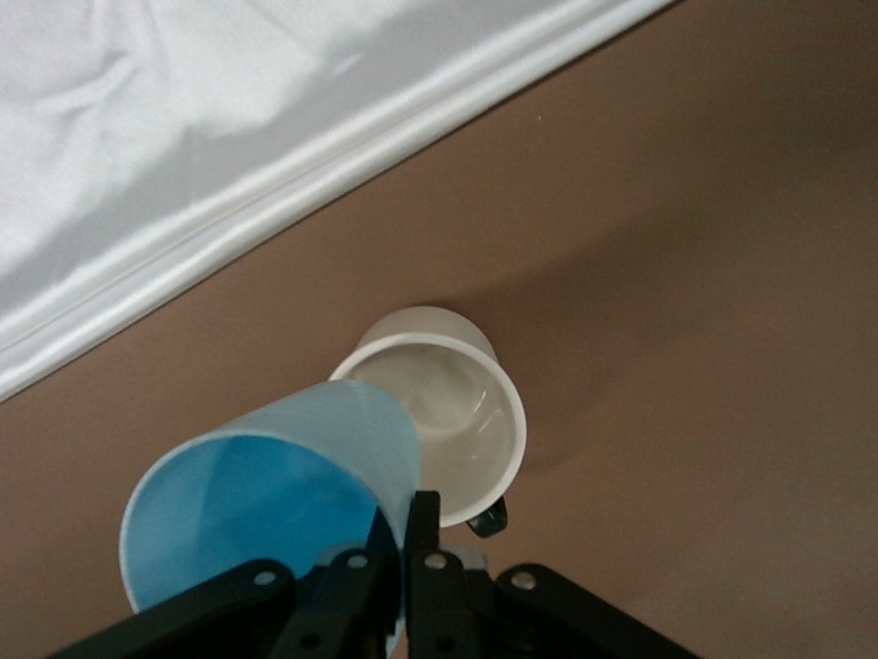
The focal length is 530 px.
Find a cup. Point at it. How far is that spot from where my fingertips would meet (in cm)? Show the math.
Where the fingertips would meet: pixel (409, 536), depth: about 16.4 cm
Cup: pixel (288, 483), depth: about 20.0 cm
Ahead = object depth - fingertip depth = 20.0 - 16.4 = 3.6 cm
Right of the fingertips: about -4.8 cm
Down from the fingertips: about -0.6 cm
Distance = sqrt(ahead^2 + right^2 + down^2) = sqrt(3.6^2 + (-4.8)^2 + (-0.6)^2) = 6.0 cm
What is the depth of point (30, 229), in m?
0.289
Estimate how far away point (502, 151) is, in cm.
28.5
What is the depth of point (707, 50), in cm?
27.3
